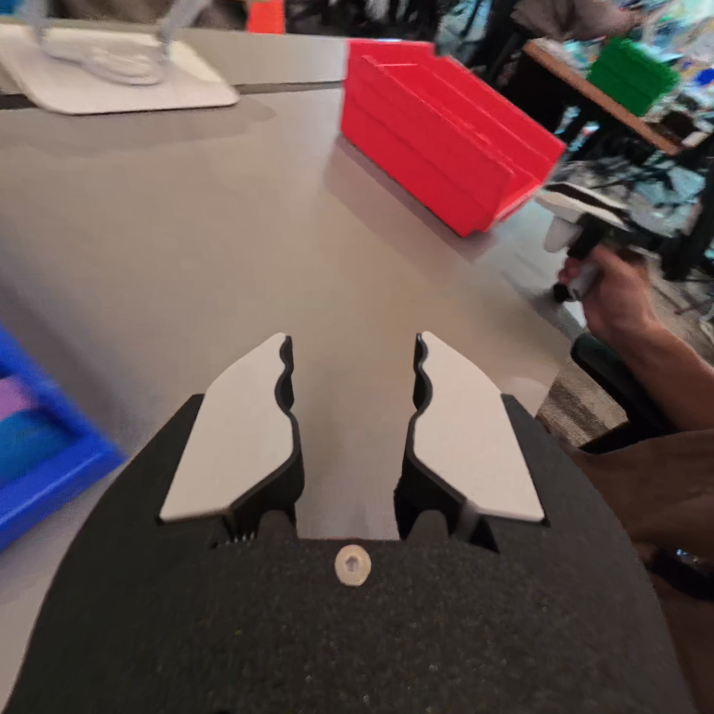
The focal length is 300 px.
the surface at <216, 0>–the surface at <257, 13> distance	1.25 metres
the surface at <565, 419> to the surface at <216, 15> straight line	3.29 metres
measured depth of the surface at <257, 13>	1.46 metres
closest between the surface at <216, 0> and the surface at <142, 304>	the surface at <142, 304>
